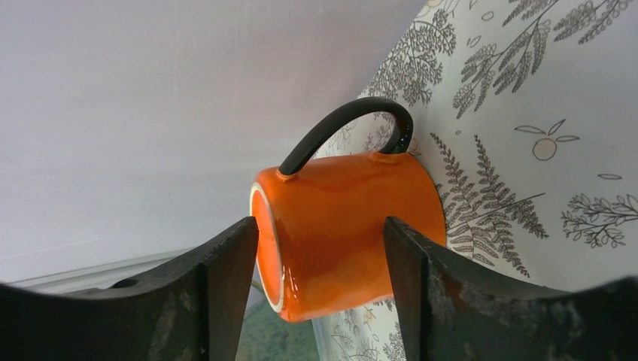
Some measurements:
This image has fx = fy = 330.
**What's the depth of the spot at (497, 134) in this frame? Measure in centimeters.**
The camera is 13.3 cm from the spot at (497, 134).

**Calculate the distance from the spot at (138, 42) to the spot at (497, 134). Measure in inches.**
Around 6.6 in.

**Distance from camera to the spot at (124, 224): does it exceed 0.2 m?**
Yes.

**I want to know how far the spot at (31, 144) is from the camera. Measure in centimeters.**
Maybe 20.7 cm.

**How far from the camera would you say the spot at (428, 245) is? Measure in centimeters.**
10.5 cm from the camera.

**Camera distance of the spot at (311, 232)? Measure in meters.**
It's 0.135 m away.

